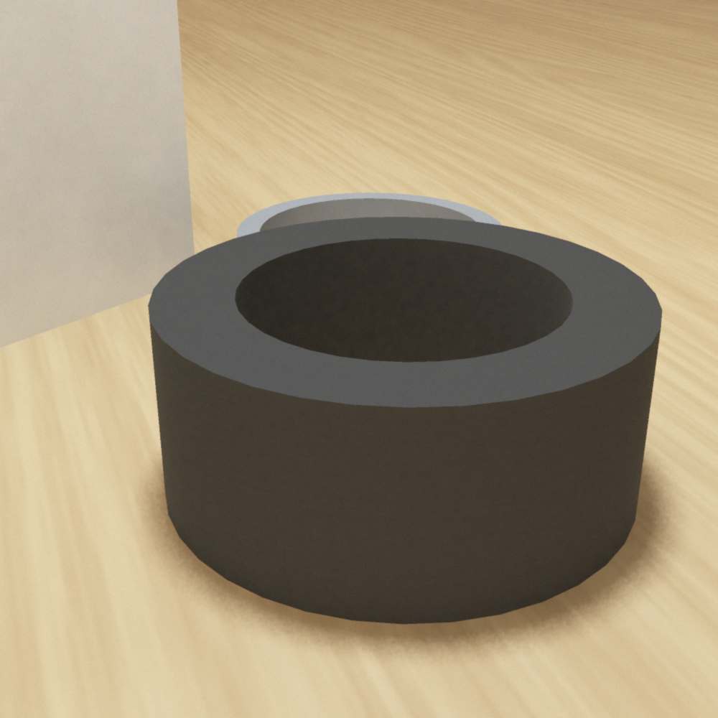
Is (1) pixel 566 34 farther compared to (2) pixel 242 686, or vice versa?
(1) pixel 566 34

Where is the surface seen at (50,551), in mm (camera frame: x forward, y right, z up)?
(226, -67, -42)

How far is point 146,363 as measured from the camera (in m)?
0.313

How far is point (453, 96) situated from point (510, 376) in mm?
532

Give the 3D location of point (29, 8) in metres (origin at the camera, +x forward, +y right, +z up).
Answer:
(0.300, -0.095, 0.101)

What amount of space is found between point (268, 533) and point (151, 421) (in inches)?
3.43

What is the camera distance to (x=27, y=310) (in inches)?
12.91

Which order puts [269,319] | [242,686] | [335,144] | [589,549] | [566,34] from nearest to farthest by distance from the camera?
1. [242,686]
2. [589,549]
3. [269,319]
4. [335,144]
5. [566,34]

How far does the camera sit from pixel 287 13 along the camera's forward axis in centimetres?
111.8

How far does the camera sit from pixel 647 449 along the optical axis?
0.266m

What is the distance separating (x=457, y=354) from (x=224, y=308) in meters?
0.078

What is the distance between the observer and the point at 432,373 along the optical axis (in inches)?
7.74

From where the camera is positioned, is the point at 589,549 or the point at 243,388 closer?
the point at 243,388

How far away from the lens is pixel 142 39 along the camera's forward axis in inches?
13.13

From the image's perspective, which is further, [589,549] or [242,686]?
[589,549]

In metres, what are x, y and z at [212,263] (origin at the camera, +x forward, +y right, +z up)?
(0.253, -0.036, 0.023)

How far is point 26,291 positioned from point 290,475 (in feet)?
0.540

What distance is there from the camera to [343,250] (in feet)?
0.880

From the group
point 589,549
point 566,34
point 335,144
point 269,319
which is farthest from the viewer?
point 566,34

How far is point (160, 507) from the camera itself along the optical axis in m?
0.242

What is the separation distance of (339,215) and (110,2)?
0.113 m

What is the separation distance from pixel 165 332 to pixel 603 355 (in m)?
0.089

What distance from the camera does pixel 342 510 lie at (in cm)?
19.5
